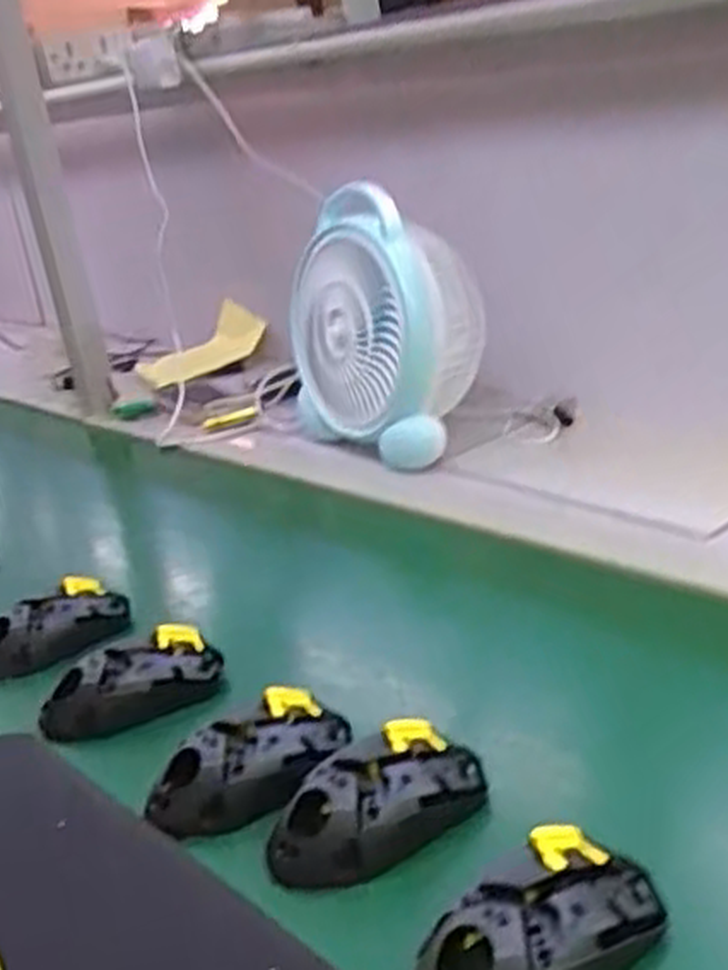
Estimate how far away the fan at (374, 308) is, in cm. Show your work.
Opposite edges: (387, 193), (387, 464)
Physical size ≈ 26.7 cm
Size in the image = 464 - 193 = 271 px
Focal length ≈ 1030 px
Distance = focal length · physical size / size in the image = 1030 · 26.7 / 271 = 101.5 cm
